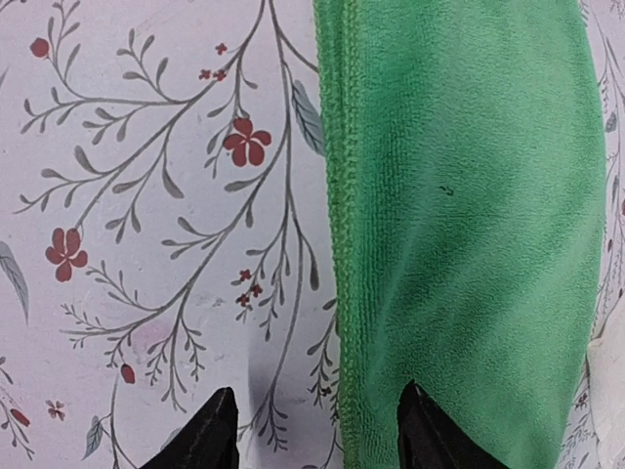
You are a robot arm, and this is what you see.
Is the green towel at [461, 105] positioned less than 0.072 meters from the arm's fingertips?
nope

